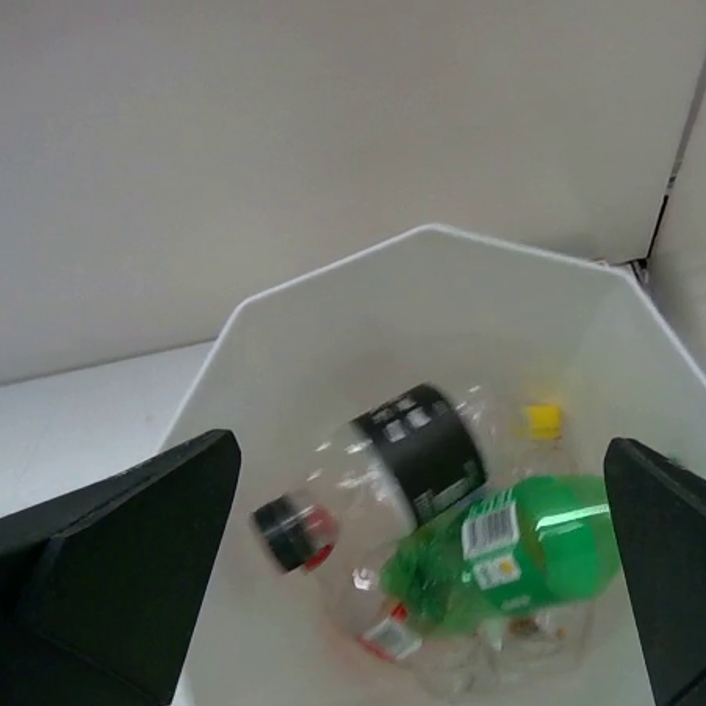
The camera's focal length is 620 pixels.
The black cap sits 183 mm from the gripper's fingertips.
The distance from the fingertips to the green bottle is 131 mm.
